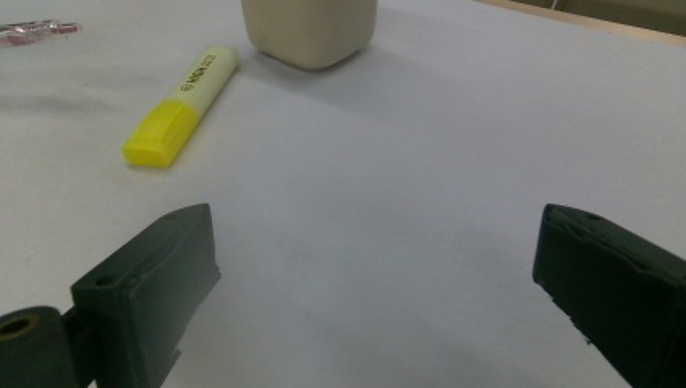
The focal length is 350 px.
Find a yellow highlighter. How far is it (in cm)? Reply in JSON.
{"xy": [152, 146], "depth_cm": 17.3}
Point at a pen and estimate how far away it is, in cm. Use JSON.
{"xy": [20, 34], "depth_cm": 28.6}
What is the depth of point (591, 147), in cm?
20.1
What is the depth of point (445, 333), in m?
0.125
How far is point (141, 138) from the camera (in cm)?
17.6
